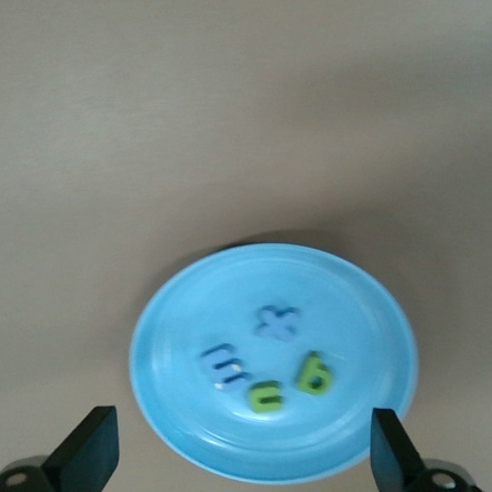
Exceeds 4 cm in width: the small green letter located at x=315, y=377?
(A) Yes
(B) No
(B)
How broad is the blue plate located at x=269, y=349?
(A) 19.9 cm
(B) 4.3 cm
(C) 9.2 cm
(A)
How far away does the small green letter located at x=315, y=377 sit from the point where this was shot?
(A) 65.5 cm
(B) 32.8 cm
(B)
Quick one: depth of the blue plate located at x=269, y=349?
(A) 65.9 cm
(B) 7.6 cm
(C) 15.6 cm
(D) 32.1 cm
(D)
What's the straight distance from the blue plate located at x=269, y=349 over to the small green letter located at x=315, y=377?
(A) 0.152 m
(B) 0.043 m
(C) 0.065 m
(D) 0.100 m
(B)
